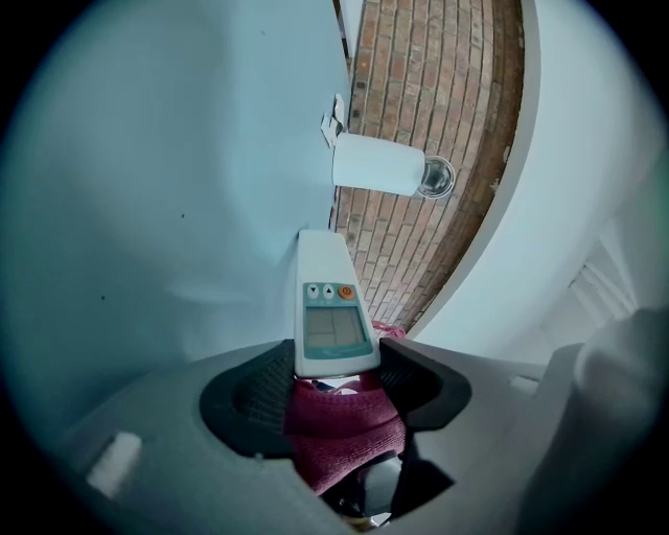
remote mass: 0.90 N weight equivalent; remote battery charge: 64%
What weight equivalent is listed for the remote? The remote's listed weight equivalent is 0.90 N.
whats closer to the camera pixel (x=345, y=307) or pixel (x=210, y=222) Pixel (x=210, y=222)
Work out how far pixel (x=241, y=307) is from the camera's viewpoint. 9.6 centimeters
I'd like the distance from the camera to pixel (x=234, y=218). 7.6 centimeters
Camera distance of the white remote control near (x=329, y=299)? 11.0 centimeters
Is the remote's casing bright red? No, it's white.
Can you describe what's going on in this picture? A gripper with black fingers is holding or reaching for a white remote with a small screen, seen through a wide, round lens. A pale bluish surface fills the left side, and a strip of brick lies beyond it. A white cylindrical object with a clear, shiny end sits near the edge of the pale surface.
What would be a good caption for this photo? A gripper's black fingers close in on a white remote beside a strip of brick.
